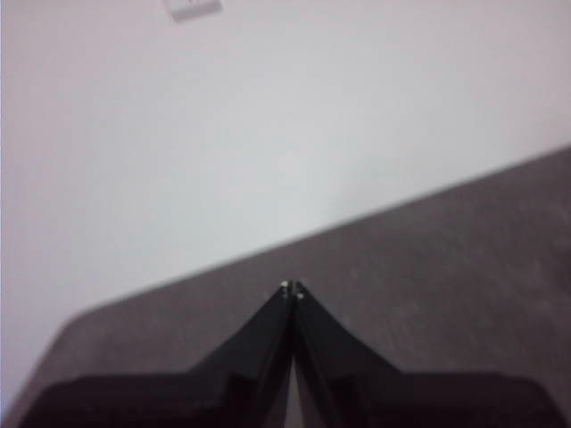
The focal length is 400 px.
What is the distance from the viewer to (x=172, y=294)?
29.82 inches

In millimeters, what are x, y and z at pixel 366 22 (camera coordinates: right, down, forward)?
(137, -354, 750)

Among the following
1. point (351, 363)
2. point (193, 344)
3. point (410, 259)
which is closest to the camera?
point (351, 363)

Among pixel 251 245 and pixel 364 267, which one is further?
pixel 251 245

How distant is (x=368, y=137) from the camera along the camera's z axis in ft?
2.673

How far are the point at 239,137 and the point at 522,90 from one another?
0.604 m

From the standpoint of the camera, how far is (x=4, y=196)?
70.0cm

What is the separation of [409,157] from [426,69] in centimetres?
17.4

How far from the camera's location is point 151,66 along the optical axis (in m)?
0.692

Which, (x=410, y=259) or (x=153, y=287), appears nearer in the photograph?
(x=410, y=259)

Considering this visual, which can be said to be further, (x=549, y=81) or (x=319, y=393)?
(x=549, y=81)

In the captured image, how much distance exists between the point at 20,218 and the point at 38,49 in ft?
0.950

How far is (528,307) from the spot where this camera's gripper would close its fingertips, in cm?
44.0

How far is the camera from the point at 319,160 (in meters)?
0.805

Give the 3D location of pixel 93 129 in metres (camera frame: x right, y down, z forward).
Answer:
(-0.341, -0.146, 0.699)

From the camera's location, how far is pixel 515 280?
0.521 m

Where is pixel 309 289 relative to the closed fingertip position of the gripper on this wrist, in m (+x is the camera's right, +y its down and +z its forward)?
(0.027, 0.092, 0.508)

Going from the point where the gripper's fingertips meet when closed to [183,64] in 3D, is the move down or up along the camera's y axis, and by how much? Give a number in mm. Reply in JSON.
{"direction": "up", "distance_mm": 286}

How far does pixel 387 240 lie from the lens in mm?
730

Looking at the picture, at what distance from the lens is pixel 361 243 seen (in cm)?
74.3

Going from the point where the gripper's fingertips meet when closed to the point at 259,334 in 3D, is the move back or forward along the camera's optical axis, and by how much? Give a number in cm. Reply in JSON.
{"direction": "back", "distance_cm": 3.8}

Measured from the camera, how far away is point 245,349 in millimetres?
88

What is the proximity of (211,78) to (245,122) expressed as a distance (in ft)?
0.316

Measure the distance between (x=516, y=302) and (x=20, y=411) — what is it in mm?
671

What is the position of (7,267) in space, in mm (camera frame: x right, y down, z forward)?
(-513, 95, 734)

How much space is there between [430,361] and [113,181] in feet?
1.952

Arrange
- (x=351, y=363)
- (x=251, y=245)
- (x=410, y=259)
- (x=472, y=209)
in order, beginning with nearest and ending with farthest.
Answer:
(x=351, y=363) < (x=410, y=259) < (x=472, y=209) < (x=251, y=245)
